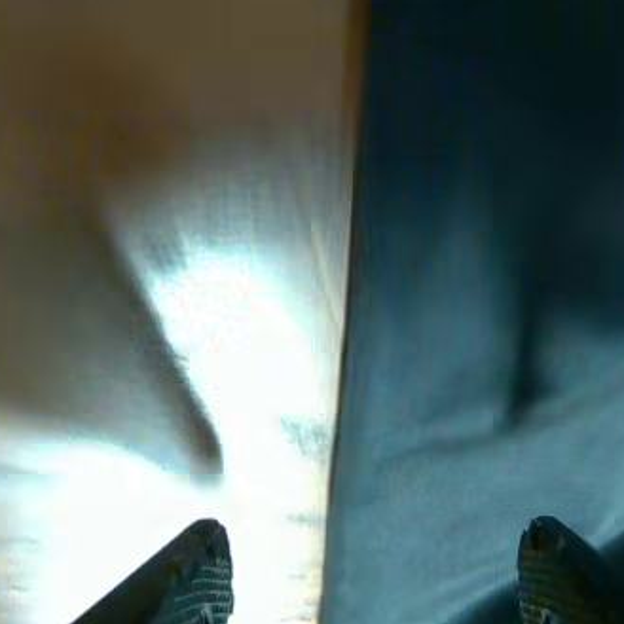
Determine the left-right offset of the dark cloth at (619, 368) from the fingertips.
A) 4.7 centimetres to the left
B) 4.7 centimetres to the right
B
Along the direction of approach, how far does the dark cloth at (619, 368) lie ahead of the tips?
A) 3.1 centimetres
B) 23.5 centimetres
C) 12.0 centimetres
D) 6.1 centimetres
A
